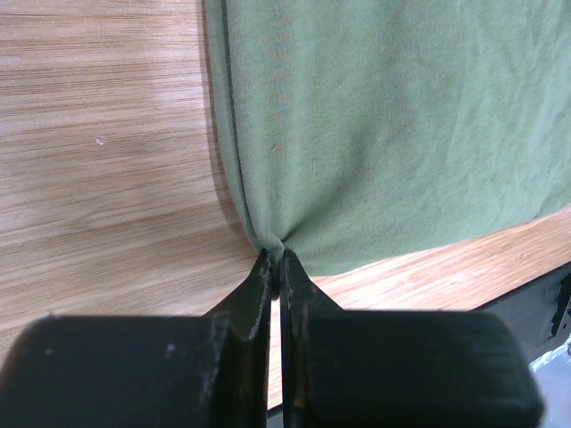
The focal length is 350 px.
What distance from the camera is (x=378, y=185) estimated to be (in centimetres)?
16.1

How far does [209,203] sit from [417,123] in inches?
4.03

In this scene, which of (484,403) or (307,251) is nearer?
(484,403)

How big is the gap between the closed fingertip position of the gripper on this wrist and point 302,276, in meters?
0.039

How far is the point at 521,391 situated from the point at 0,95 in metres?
0.124

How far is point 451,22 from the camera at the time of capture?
0.151 metres

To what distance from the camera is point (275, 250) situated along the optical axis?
14.3cm

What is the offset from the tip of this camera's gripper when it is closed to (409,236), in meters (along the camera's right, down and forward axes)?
(0.069, -0.007, 0.037)

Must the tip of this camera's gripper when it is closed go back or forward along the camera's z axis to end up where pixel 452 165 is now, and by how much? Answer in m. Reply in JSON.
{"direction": "forward", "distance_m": 0.033}

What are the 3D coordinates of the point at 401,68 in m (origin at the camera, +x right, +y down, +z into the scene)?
(0.049, -0.063, 0.148)

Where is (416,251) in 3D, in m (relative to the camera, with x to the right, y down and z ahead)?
(0.072, 0.019, 0.194)

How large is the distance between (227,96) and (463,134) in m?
0.127

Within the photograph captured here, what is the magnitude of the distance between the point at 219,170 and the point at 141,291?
0.177 feet

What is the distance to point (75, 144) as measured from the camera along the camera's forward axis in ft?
0.340

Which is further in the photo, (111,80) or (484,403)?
(111,80)

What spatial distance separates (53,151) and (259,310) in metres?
0.077

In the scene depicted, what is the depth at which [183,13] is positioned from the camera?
10.4 cm

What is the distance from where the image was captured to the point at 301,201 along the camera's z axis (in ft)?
0.482

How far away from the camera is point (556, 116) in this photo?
210 millimetres

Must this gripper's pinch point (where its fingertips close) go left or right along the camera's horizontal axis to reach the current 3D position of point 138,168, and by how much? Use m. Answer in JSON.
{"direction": "left", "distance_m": 0.045}

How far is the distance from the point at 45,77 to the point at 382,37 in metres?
0.118

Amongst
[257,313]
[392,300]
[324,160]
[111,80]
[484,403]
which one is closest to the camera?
[484,403]

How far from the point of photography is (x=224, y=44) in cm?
11.3

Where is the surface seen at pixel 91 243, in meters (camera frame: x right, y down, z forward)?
(-0.065, 0.009, 0.116)

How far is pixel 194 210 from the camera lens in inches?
5.07

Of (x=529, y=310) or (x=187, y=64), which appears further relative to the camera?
(x=529, y=310)

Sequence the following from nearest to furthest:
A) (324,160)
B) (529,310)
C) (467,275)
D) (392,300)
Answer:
(324,160), (392,300), (467,275), (529,310)
